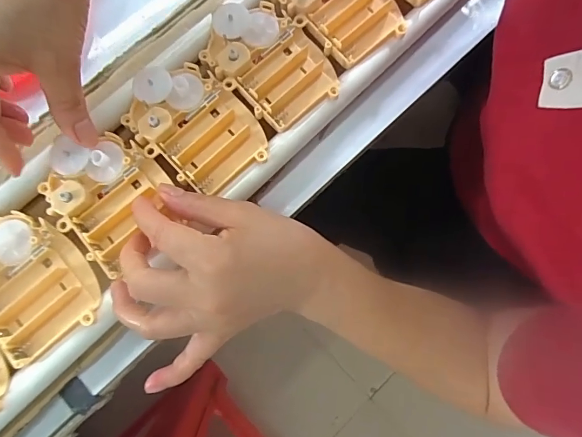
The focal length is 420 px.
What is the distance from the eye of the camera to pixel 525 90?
29.6cm

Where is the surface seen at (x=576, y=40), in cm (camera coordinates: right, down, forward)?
(16.8, -10.5, 25.7)

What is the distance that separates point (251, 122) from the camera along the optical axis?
0.303m

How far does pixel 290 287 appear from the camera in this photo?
255mm

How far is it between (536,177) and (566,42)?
0.269 feet

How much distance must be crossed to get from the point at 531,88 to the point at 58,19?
292 millimetres

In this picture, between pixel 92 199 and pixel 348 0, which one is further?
pixel 348 0

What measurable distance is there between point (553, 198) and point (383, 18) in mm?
178

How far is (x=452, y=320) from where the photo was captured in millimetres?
329

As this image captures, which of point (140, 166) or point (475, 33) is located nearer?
point (140, 166)

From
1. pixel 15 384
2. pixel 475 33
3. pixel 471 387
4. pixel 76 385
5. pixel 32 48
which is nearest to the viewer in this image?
pixel 32 48

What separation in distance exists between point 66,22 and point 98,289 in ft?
0.523

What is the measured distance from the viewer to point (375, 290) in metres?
0.290

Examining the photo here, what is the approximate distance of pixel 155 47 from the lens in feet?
1.082

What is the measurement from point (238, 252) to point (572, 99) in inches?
8.81

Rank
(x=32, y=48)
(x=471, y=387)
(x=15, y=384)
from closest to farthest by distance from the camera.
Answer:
(x=32, y=48)
(x=15, y=384)
(x=471, y=387)

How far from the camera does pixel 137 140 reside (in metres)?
0.280

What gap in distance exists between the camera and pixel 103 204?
0.913 feet

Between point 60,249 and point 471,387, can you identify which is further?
point 471,387

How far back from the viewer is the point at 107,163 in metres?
0.274

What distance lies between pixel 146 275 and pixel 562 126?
0.876ft

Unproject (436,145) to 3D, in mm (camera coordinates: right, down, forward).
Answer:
(175, -88, 517)

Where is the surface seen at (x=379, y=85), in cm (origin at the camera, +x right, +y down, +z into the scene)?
(7.1, -10.7, 34.5)
